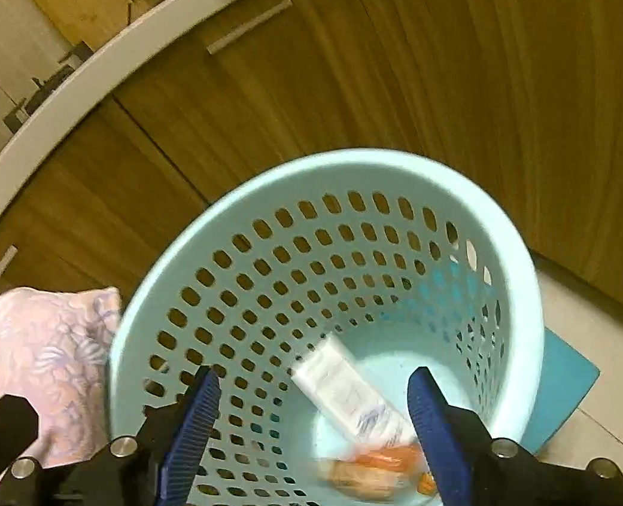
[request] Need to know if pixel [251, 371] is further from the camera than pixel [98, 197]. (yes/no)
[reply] No.
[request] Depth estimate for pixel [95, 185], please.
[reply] 41.8 centimeters.
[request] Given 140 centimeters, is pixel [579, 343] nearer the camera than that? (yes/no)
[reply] Yes.
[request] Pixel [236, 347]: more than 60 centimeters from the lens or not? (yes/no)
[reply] No.
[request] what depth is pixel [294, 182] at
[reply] 27.0 centimeters.
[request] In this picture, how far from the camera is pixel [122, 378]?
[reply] 22.2 centimeters.
